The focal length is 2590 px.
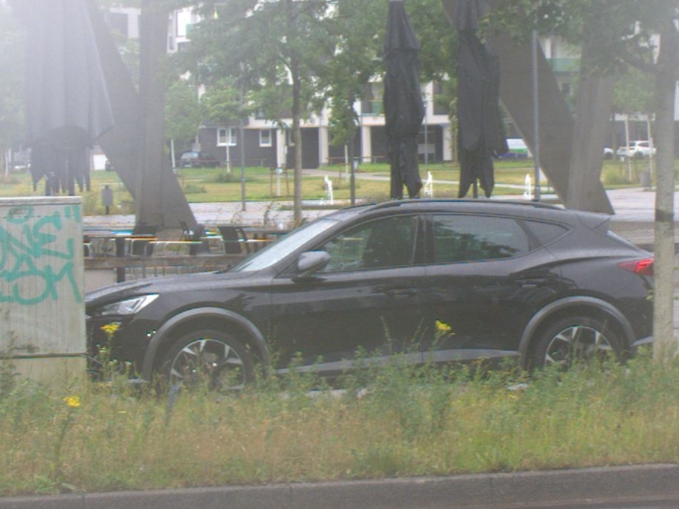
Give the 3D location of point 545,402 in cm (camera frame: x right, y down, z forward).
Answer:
(118, 84, 1490)

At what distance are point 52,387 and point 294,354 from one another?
1691 mm

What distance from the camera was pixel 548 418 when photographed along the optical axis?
14178 millimetres

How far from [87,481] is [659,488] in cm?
281

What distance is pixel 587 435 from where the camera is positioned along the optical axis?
44.3 ft

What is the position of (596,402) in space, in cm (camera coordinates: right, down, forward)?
(149, 85, 1504)

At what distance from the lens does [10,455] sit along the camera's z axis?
12881mm

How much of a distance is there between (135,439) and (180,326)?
4.72 m

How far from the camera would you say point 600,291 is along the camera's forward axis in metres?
18.3

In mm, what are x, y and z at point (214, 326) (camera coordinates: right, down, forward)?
(-858, 488, 17709)

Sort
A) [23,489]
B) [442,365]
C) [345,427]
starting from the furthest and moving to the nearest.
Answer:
[442,365], [345,427], [23,489]

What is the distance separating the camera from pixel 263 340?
17820mm

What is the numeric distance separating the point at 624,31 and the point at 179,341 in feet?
12.6

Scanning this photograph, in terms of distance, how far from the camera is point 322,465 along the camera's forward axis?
1286cm

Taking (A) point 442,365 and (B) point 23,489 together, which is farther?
(A) point 442,365

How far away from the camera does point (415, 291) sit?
59.3 ft

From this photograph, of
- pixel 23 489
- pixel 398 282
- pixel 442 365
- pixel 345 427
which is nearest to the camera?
pixel 23 489

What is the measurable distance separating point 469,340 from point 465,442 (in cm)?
335

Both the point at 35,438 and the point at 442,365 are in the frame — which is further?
the point at 442,365

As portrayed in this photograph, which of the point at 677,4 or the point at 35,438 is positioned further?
the point at 677,4

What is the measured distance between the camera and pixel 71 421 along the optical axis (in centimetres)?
1391

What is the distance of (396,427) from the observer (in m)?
13.6

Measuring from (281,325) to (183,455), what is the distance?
503cm
